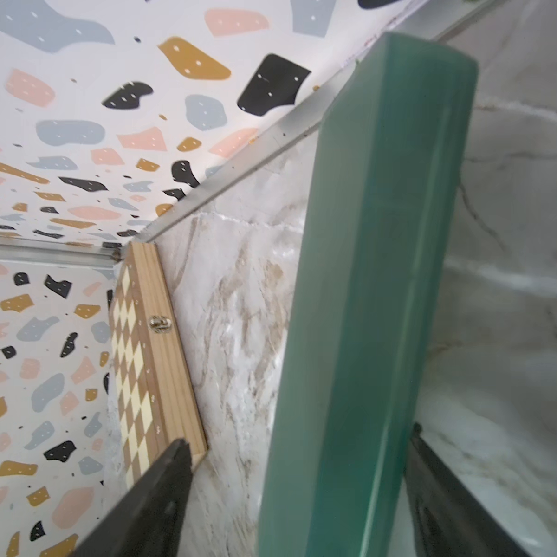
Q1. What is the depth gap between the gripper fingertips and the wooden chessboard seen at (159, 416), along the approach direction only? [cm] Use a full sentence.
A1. Only counting the approach direction, the wooden chessboard seen at (159, 416) is forward of the fingertip plane by 10.9 centimeters.

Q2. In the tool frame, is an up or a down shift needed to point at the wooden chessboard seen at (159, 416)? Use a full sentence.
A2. In the gripper frame, pointing straight at the wooden chessboard seen at (159, 416) requires the gripper to move down.

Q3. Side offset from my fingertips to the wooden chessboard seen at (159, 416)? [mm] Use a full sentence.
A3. The sideways correction needed to align the end effector with the wooden chessboard seen at (159, 416) is 108 millimeters to the left.

